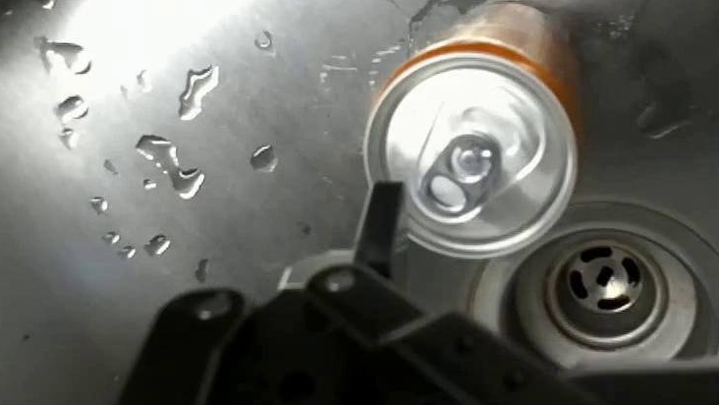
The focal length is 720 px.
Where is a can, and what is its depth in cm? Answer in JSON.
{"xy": [472, 126], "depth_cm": 17.7}
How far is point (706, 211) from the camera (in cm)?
28.1
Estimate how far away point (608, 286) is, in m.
0.323
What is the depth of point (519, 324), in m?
0.325
